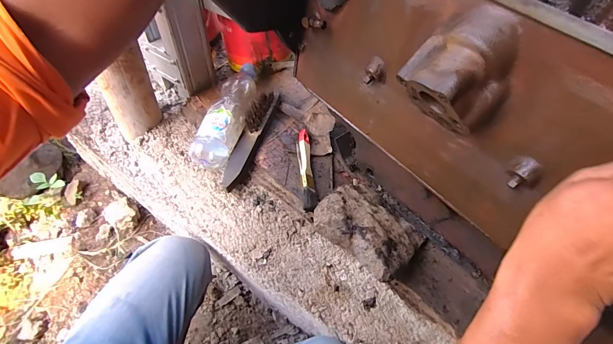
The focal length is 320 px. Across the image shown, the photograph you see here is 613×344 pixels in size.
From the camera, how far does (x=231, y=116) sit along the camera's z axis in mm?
564

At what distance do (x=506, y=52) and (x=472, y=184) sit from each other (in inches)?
5.61

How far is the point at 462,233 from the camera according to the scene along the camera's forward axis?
0.443 m

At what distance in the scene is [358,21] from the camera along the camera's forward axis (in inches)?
14.97

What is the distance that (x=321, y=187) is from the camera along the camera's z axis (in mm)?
554

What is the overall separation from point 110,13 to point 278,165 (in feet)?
1.281

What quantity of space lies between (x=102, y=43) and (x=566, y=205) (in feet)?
1.078

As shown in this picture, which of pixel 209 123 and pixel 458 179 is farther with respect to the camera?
pixel 209 123

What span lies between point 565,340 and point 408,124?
253 millimetres

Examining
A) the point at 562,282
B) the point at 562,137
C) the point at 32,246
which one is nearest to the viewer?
the point at 562,282

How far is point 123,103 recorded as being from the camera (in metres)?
0.543

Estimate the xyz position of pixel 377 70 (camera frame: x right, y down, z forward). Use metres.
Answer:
(0.085, -0.122, 0.383)

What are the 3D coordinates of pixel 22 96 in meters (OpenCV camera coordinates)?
(-0.172, -0.046, 0.194)

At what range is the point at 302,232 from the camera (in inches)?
21.07

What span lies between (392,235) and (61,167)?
3.054 feet

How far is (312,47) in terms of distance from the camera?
465 millimetres

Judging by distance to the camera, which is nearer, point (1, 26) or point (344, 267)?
point (1, 26)

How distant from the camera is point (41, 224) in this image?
2.806 feet

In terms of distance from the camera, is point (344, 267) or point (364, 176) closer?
point (344, 267)

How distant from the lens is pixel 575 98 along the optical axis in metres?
0.253

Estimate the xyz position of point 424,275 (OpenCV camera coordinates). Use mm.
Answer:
(178, 156, 484)

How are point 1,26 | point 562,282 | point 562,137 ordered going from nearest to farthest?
1. point 1,26
2. point 562,282
3. point 562,137

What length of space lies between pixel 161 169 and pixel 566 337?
0.598m
